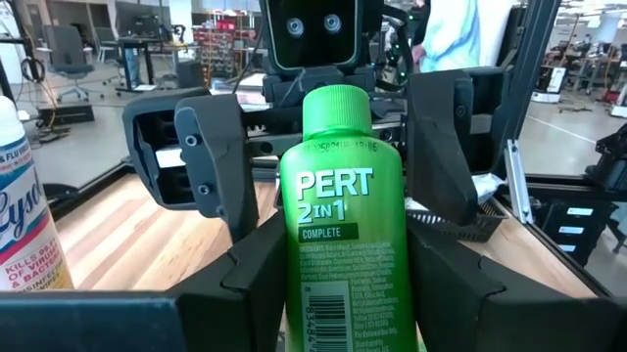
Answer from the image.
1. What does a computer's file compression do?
It makes files take up less storage space by encoding their data more efficiently.
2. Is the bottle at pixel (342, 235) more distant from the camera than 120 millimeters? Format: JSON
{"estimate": false}
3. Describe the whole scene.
Black gripper fingers hold a green Pert 2in1 container in the foreground, with a robot that has two round eye-like lenses facing the camera behind it. A light brown work surface with a black frame lies beneath the robot. The background is a large, bright workspace with office chairs, desks and shelving.
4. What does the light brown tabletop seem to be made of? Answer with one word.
Wood
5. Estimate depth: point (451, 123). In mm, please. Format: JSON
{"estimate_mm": 136}
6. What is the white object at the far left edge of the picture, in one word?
Bottle
